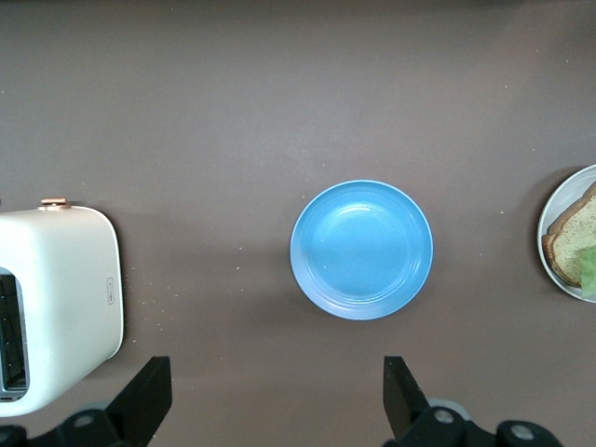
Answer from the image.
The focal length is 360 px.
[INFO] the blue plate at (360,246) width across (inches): 8
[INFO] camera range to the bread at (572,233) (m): 0.49
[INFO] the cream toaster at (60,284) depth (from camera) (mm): 401
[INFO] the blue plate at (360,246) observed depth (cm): 52
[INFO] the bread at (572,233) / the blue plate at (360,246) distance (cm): 29
